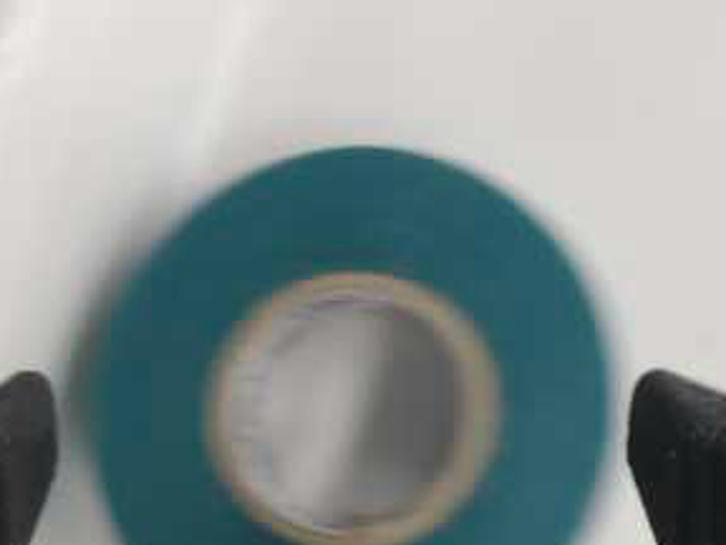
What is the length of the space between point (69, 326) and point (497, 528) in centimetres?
6.5

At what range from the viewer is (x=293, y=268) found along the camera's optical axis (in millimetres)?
213

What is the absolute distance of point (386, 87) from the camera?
0.764 feet

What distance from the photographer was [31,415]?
0.16 metres

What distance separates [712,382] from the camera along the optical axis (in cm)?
22.1

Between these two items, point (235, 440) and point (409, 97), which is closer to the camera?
point (235, 440)

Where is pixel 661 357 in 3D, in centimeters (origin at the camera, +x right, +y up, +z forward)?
(4.1, -1.2, 22.2)

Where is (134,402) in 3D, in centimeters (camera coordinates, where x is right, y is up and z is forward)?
(-3.0, -1.7, 21.1)

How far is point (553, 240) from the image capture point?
0.21m

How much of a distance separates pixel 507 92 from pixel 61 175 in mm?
64

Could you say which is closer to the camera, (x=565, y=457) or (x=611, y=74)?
(x=565, y=457)

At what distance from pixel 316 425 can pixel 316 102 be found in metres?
0.05

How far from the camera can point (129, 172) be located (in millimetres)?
225

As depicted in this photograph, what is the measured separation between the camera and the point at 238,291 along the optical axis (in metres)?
0.21

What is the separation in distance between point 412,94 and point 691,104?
1.54 inches

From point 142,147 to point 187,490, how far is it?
0.164 ft

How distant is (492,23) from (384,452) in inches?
2.49

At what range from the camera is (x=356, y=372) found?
22.6 cm

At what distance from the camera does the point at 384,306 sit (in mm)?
226

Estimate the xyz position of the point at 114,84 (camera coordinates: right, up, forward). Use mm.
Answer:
(-34, 26, 218)

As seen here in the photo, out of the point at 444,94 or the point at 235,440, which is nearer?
the point at 235,440
